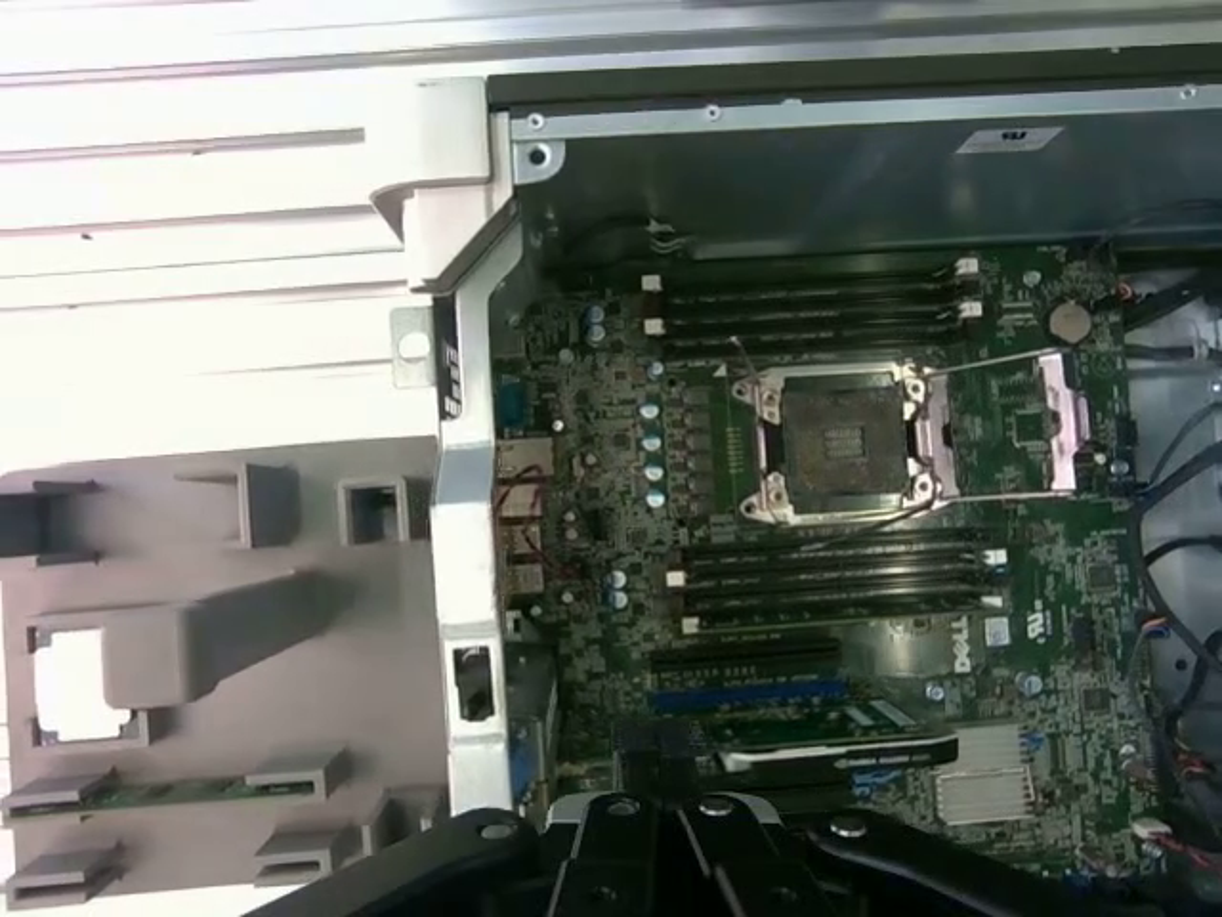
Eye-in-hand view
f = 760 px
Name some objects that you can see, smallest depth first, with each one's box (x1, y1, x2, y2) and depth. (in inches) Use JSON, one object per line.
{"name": "black cable", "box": [1130, 441, 1222, 674], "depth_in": 12.4}
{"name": "black cable", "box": [1165, 629, 1222, 737], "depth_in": 13.8}
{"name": "green motherboard", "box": [495, 248, 1155, 873], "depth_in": 14.1}
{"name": "black cable", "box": [1123, 269, 1222, 332], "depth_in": 14.8}

